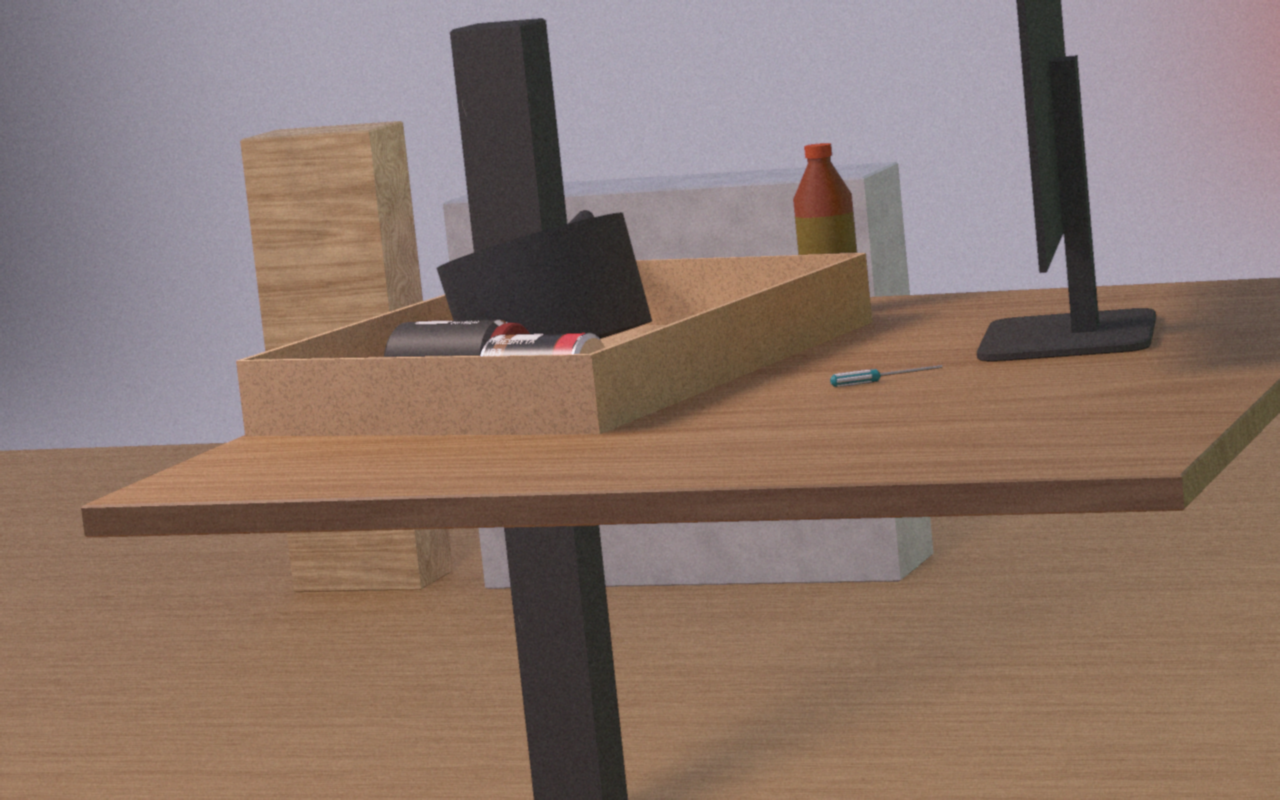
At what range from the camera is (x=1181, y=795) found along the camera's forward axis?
205.30 inches

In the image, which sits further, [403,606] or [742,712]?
[403,606]

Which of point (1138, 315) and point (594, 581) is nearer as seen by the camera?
point (1138, 315)

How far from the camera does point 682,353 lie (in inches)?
138.07

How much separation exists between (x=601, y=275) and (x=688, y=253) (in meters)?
3.161

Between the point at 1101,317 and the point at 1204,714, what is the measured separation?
207.0cm

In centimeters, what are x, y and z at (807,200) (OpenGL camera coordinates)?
(18.1, 21.5, -392.1)

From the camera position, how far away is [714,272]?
395.4 centimetres

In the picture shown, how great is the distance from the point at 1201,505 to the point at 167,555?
219.3 centimetres

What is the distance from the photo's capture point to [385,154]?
23.118 feet

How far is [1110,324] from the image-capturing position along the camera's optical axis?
3636mm

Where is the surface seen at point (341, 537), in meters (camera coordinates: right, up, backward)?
(-0.589, -0.271, -7.168)

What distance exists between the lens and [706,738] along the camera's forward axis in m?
5.796

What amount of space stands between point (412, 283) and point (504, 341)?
3659 mm

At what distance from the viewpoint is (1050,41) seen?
11.890 ft

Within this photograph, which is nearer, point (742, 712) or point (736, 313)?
point (736, 313)

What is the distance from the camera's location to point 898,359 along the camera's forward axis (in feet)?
11.868
